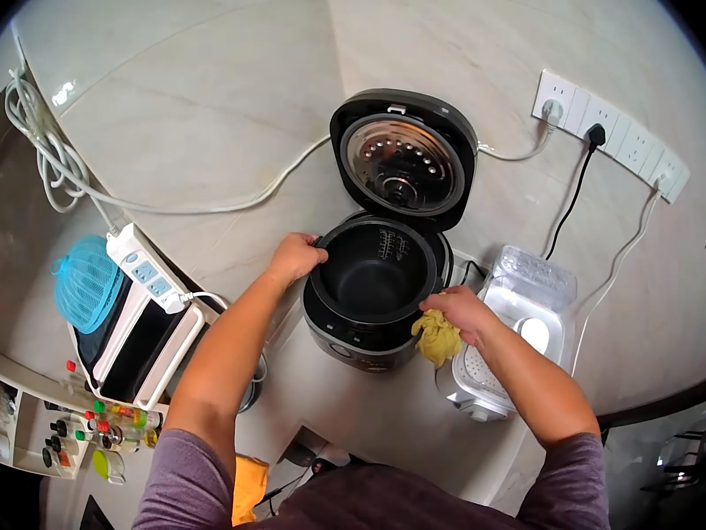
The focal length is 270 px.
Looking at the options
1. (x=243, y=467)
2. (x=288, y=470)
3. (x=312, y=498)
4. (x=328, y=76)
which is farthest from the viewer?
(x=288, y=470)

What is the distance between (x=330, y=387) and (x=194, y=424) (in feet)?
1.459

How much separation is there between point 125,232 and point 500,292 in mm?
778

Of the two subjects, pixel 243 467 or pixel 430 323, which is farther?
pixel 243 467

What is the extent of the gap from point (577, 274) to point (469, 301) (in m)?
0.388

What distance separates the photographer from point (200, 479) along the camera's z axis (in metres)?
0.167

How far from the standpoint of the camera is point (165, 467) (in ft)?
0.522

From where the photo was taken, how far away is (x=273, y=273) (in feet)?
1.338

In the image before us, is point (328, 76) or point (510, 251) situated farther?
point (510, 251)

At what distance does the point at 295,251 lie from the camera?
1.435 feet

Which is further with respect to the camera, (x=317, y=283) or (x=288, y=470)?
(x=288, y=470)

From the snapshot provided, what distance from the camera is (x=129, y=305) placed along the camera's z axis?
0.382m

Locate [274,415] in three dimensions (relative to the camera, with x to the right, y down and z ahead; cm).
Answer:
(-19.7, 38.3, 59.5)

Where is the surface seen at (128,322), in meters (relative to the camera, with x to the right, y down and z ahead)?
(-0.414, 0.103, 0.368)

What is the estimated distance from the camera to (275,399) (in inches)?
24.41

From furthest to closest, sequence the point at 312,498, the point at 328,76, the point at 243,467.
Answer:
the point at 243,467
the point at 328,76
the point at 312,498

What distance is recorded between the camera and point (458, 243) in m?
0.707

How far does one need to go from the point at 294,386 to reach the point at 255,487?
11.90 inches

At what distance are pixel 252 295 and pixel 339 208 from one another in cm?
37.4

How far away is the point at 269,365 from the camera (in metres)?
0.665

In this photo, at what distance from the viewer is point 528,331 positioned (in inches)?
15.73

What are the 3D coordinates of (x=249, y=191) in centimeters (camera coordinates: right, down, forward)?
(-16.5, -12.0, 40.6)

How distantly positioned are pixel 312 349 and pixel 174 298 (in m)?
0.397
